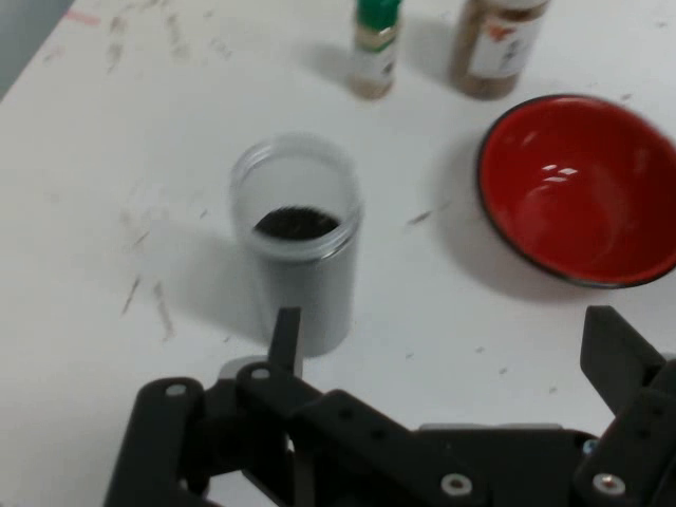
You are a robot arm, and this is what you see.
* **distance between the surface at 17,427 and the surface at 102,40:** 32 cm
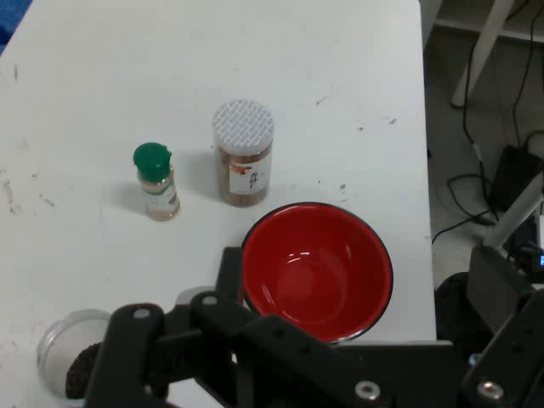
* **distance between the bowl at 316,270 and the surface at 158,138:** 26 cm
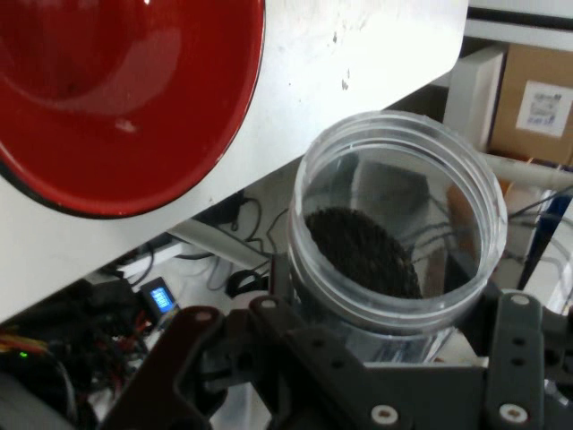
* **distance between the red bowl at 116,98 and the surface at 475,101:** 94 cm
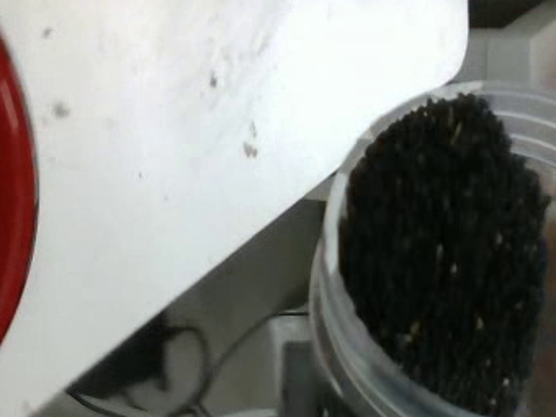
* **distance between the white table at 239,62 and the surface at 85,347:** 16 cm
